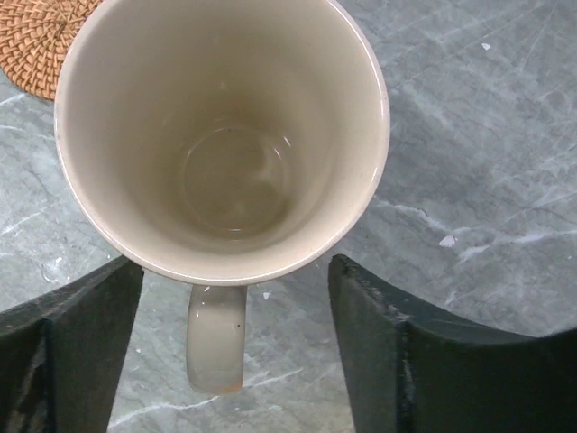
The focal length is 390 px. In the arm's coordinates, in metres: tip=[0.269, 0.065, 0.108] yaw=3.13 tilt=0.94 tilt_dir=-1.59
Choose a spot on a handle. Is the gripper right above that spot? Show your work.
Handle: pixel (217, 302)
Spot straight below the gripper: (234, 263)
Offset right in the image ≈ -0.004 m
Offset up in the image ≈ -0.010 m
Image right, in the arm's axes = (cos(yaw), sin(yaw)) = (cos(3.13), sin(3.13)) = (-1.000, 0.012)
Image up, in the arm's axes = (-sin(yaw), cos(yaw)) = (-0.012, -1.000)
Move = offset right × image right + offset up × image up = -0.004 × (-1.000, 0.012) + (-0.010) × (-0.012, -1.000) = (0.004, 0.010) m
New position = tip + move = (0.269, 0.065) + (0.004, 0.010) = (0.273, 0.075) m
Length of the move = √(0.004² + 0.010²) = 0.011 m
Lined up (within 0.02 m)? 0.011 < 0.02, so yes
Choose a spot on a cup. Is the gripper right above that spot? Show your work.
Cup: pixel (222, 104)
Spot straight below the gripper: (234, 263)
Offset right in the image ≈ -0.008 m
Offset up in the image ≈ 0.079 m
Image right, in the arm's axes = (cos(yaw), sin(yaw)) = (cos(3.13), sin(3.13)) = (-1.000, 0.012)
Image up, in the arm's axes = (-sin(yaw), cos(yaw)) = (-0.012, -1.000)
Move = offset right × image right + offset up × image up = -0.008 × (-1.000, 0.012) + 0.079 × (-0.012, -1.000) = (0.007, -0.079) m
New position = tip + move = (0.269, 0.065) + (0.007, -0.079) = (0.276, -0.014) m
Length of the move = √(0.007² + (-0.079)²) = 0.079 m
Lined up (within 0.02 m)? 0.079 ≥ 0.02, so no
